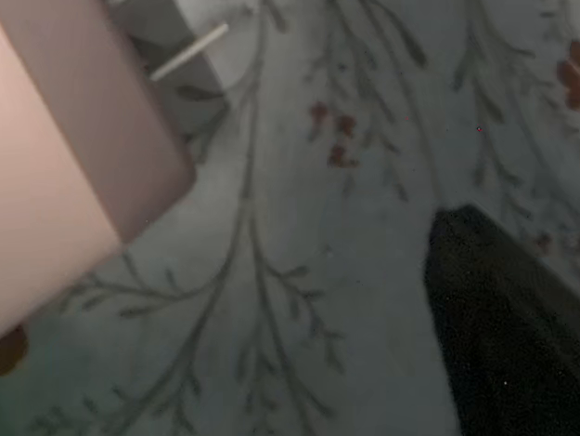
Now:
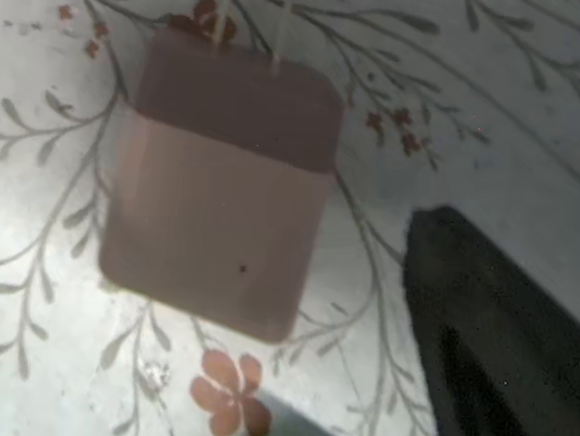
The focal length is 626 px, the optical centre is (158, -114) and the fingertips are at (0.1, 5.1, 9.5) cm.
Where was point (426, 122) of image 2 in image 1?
[364, 145]
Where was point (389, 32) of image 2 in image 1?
[383, 36]
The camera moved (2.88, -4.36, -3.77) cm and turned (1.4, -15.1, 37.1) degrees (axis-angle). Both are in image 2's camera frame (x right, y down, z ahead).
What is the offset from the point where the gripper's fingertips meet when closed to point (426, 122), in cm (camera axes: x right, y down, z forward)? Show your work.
Same point in image 1: (364, 145)
Lens distortion: small
With the camera's turn undone = (364, 145) rotated by (-1.4, 15.1, -37.1) degrees = (711, -59)
Parallax in x = 711 - 426 = 285 px
Pixels from centre = 711 - 158 = 553 px
Depth = (focal length * move right - pixels from centre * move ahead) / parallax = (626 * 2.88 - 553 * (-3.77)) / 285 = (1802.88 - (-2084.81)) / 285 = 3887.69 / 285 = 13.6 cm
Right of the camera ≈ 5.8 cm
Down from the camera ≈ 4.8 cm
From the fingertips = (right, down, depth) - fingertips = (5.8, 4.8, 13.6) - (0.1, 5.1, 9.5) = (5.7, -0.3, 4.1) cm
Is that point where the fingertips would close? no
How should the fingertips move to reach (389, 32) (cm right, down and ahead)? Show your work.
Same point in image 1: (383, 36)
Lens distortion: small
With the camera's turn undone = (383, 36) rotated by (-1.4, 15.1, -37.1) degrees = (646, -175)
Parallax in x = 646 - 389 = 257 px
Pixels from centre = 646 - 158 = 488 px
Depth = (focal length * move right - pixels from centre * move ahead) / parallax = (626 * 2.88 - 488 * (-3.77)) / 257 = (1802.88 - (-1839.76)) / 257 = 3642.64 / 257 = 14.2 cm
Right of the camera ≈ 5.3 cm
Down from the camera ≈ 3.1 cm
From the fingertips = (right, down, depth) - fingertips = (5.3, 3.1, 14.2) - (0.1, 5.1, 9.5) = (5.2, -2.0, 4.7) cm
Is that point where the fingertips would close? no
